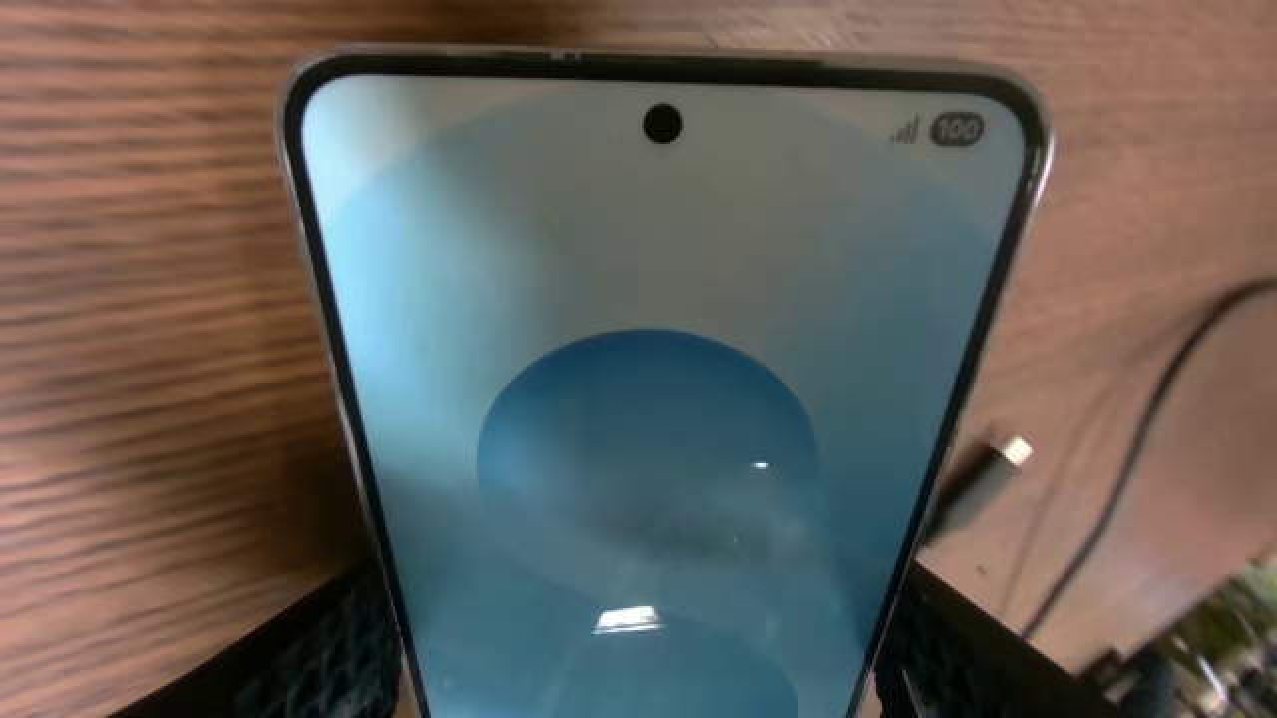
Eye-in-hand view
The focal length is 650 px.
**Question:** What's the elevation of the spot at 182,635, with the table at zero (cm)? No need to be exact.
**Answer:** It's 0 cm up.

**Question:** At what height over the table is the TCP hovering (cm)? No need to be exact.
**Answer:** The tips are 2 cm up.

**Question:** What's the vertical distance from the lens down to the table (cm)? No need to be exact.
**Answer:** It's 7 cm up.

